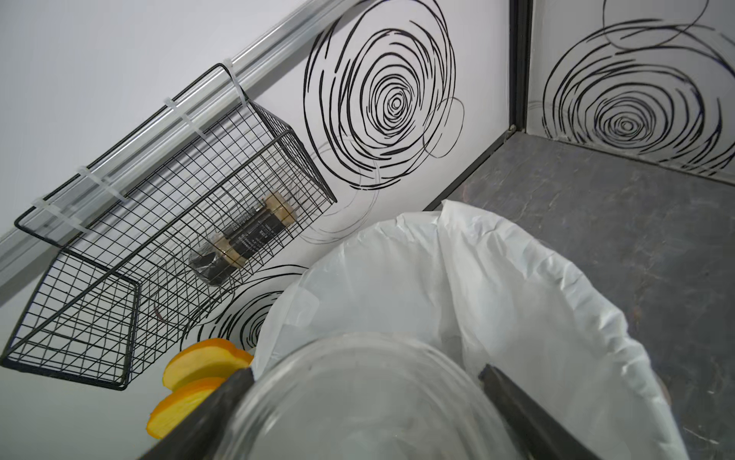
**The spot at <172, 198> or the spot at <429, 239>, which one's closer? Tell me briefly.**
The spot at <429, 239> is in front.

**The spot at <511, 280> or the spot at <588, 155>, which one's closer? Tell me briefly.**
The spot at <511, 280> is in front.

**The spot at <666, 325> or the spot at <613, 274>, which one's closer? Tell me briefly.**
The spot at <666, 325> is in front.

**What's the depth of the spot at <245, 219> in this frame? No need to be exact. Tell me briefly.**
Looks like 0.26m.

**Give the 3D distance separating the spot at <613, 274> and the spot at <511, 280>. No need to be exact. Tell me briefly.**
Best guess: 0.33m.

